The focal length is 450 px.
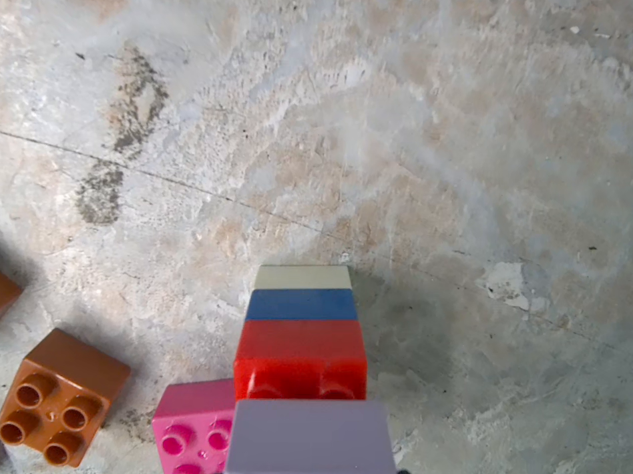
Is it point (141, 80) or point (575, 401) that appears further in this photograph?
point (575, 401)

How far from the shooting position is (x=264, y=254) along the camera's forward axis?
15.6 cm

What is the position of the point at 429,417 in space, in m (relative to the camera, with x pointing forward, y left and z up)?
(0.177, -0.044, -0.065)

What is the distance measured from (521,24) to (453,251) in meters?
0.069

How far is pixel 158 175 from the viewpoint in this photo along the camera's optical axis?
147mm

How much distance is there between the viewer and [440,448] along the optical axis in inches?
7.14

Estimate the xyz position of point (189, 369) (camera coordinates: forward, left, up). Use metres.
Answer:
(0.169, 0.048, -0.047)

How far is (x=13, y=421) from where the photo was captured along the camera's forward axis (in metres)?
0.145

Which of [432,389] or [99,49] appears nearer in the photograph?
[99,49]

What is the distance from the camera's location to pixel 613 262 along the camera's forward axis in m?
0.161

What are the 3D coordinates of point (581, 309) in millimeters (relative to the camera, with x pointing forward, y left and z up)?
(166, -95, -24)

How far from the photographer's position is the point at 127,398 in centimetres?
17.2

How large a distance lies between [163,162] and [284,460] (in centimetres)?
9.9

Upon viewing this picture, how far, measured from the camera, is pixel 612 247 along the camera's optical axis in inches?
6.28

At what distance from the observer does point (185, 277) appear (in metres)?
0.158

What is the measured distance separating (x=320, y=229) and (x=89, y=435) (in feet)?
0.343

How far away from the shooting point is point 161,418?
15.3 cm

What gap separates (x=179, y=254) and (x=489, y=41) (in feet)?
0.389

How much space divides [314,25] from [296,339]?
86mm

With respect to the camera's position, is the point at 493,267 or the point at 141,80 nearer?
the point at 141,80

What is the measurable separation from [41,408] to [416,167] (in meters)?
0.148
